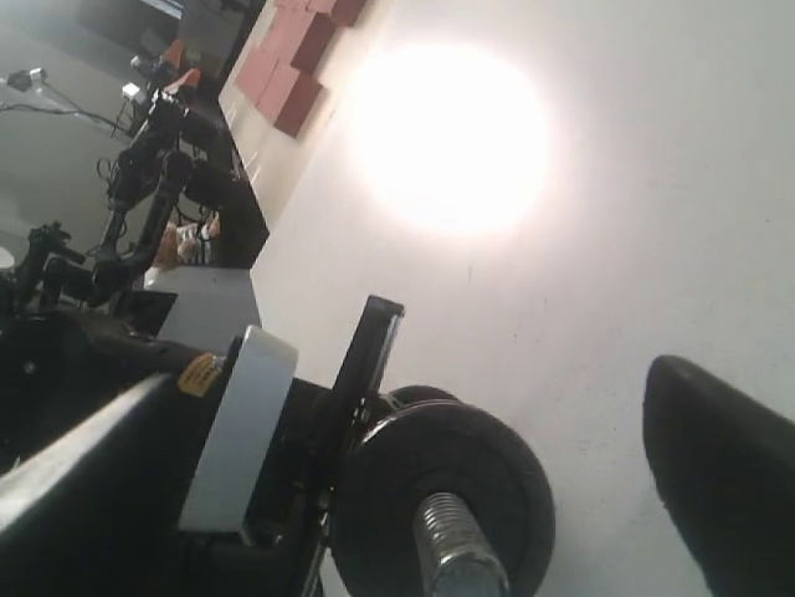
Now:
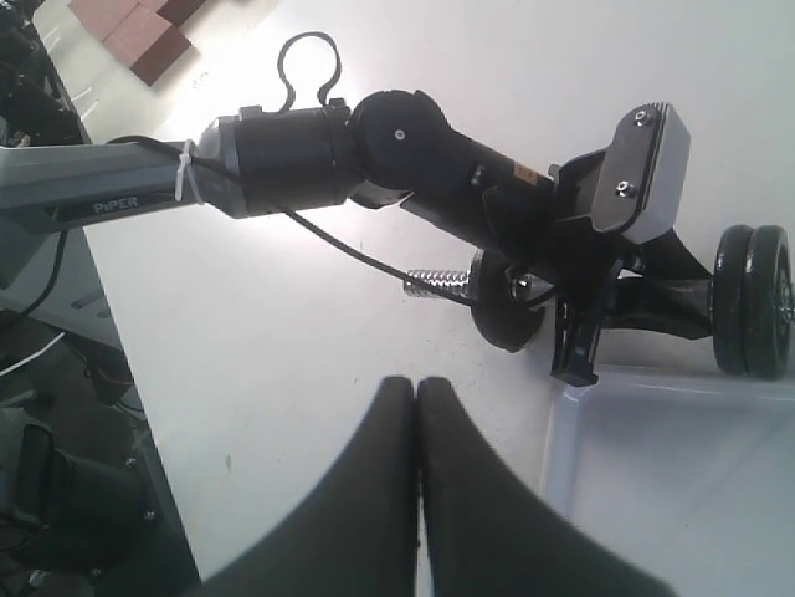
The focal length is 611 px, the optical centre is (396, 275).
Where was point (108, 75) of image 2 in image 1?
[267, 136]
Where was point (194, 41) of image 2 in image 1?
[325, 82]
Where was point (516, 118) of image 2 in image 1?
[640, 62]
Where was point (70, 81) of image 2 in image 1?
[243, 149]
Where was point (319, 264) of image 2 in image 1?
[436, 296]
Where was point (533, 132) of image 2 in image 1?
[664, 73]
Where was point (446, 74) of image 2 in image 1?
[552, 32]
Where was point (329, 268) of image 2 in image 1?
[445, 299]
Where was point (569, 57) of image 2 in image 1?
out of view
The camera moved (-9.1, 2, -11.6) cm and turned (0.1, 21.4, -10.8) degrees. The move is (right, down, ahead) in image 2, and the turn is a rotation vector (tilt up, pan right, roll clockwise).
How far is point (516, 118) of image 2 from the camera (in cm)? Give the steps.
In image 1: (640, 62)
Lens distortion: small
Without the rotation = (640, 62) rotated by (-0.1, -21.4, 10.8) degrees = (433, 105)
Disparity in x = 433 − 516 = -83 px
Pixels from centre = 433 − 396 = 37 px
Depth = (focal length × move right − pixels from centre × move ahead) / disparity = (611 × (-9.1) − 37 × (-11.6)) / (-83) = (-5560.1 − (-429.2)) / (-83) = -5130.9 / (-83) = 61.8 cm
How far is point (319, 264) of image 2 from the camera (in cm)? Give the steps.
In image 1: (436, 296)
Lens distortion: small
Without the rotation = (436, 296) rotated by (-0.1, -21.4, 10.8) degrees = (198, 283)
Disparity in x = 198 − 319 = -121 px
Pixels from centre = 198 − 396 = -198 px
Depth = (focal length × move right − pixels from centre × move ahead) / disparity = (611 × (-9.1) − (-198) × (-11.6)) / (-121) = (-5560.1 − 2296.8) / (-121) = -7856.9 / (-121) = 64.9 cm
